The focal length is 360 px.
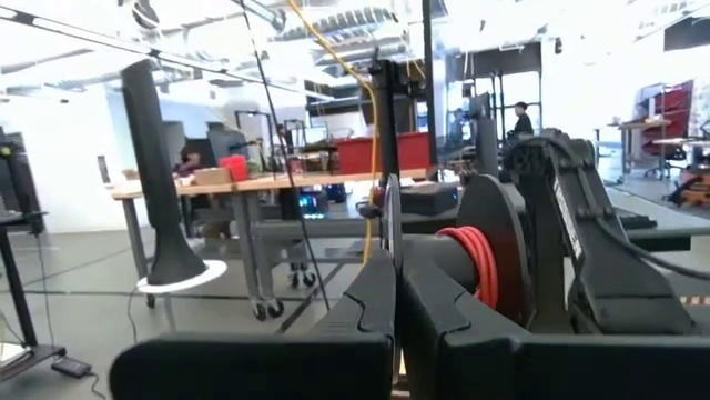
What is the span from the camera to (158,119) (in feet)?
5.168

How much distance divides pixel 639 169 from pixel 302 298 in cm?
518.3

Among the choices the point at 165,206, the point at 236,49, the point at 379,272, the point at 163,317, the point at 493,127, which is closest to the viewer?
the point at 379,272

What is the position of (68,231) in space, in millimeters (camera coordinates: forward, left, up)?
(5215, 4252, -413)

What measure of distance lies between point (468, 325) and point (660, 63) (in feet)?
21.797

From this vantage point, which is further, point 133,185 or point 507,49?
point 507,49

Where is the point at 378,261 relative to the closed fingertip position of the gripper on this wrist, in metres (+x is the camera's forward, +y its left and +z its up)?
(-0.017, 0.005, 0.004)

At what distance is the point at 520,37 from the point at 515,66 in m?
0.401

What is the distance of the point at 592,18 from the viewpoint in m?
5.059

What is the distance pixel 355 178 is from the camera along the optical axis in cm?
201.8

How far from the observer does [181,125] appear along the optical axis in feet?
15.966

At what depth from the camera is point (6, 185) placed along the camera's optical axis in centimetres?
190.8

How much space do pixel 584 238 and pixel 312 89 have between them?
5.590m

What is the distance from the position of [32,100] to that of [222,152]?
10.974 ft

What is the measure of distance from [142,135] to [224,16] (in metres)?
3.634

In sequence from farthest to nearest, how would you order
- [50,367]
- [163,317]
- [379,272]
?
[163,317], [50,367], [379,272]

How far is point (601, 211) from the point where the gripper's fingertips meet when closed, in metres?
0.310

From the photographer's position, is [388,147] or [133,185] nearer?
[388,147]

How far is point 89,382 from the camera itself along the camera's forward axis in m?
1.984

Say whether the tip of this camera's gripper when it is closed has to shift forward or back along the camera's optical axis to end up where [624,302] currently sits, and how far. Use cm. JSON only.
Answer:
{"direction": "forward", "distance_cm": 16.3}

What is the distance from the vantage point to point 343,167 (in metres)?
2.099

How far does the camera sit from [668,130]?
475.4cm

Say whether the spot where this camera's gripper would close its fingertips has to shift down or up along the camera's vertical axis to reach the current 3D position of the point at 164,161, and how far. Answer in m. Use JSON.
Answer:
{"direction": "up", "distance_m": 0.207}

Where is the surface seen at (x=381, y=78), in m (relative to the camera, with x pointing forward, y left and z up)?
(0.914, -0.059, 0.318)

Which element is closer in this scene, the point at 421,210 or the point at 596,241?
the point at 596,241

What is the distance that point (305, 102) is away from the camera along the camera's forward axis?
215.77 inches

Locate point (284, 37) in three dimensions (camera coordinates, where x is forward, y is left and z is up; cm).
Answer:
(500.3, 102.5, 232.3)
